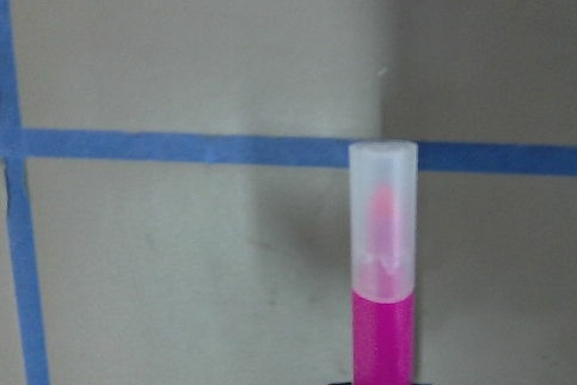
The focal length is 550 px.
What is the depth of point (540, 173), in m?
0.185
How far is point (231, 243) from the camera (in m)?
0.200
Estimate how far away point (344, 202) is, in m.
0.193
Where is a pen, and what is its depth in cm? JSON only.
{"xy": [384, 166], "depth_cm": 13.6}
